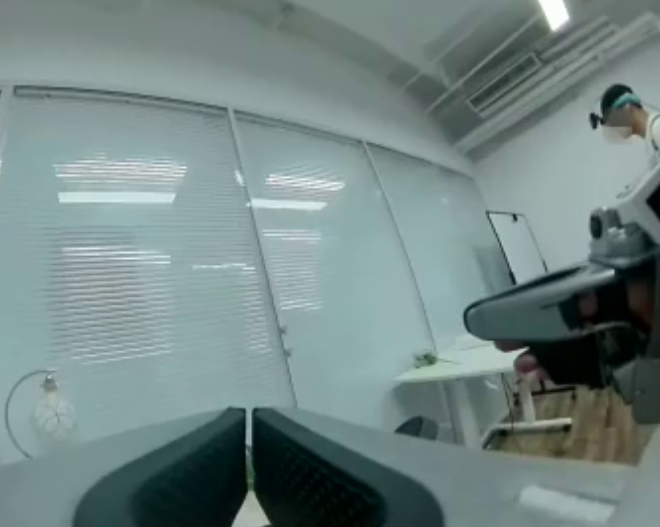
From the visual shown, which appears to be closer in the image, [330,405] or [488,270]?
[330,405]

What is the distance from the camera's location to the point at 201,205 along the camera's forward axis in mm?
1142

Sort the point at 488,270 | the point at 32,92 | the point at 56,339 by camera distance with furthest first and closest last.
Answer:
1. the point at 488,270
2. the point at 32,92
3. the point at 56,339

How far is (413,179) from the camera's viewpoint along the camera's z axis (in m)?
2.367

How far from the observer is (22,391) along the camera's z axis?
544 millimetres

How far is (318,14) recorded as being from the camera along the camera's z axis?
1.941 m

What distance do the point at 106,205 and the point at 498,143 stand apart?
12.832 ft

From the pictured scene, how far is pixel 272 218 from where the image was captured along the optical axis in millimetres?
1352

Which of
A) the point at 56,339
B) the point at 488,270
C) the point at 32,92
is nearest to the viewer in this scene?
the point at 56,339

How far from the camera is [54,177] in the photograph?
0.778 meters

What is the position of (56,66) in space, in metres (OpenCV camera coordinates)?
(-1.201, -0.955, 0.860)

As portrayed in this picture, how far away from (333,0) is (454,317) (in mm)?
2451

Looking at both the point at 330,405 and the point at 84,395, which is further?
the point at 330,405

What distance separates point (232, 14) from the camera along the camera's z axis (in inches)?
69.41

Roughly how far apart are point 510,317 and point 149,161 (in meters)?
1.297

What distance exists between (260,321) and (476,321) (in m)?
1.035

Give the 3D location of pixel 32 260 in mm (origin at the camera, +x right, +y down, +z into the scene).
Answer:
(-952, -12, 669)

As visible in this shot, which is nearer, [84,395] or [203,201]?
[84,395]

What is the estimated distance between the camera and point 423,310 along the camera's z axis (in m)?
1.858

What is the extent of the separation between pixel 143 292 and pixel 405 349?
1.341 m

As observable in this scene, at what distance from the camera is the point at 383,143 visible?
2.247m

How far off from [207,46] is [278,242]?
1352mm

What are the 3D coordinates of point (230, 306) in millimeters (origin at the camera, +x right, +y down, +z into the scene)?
(-373, 165, 1087)
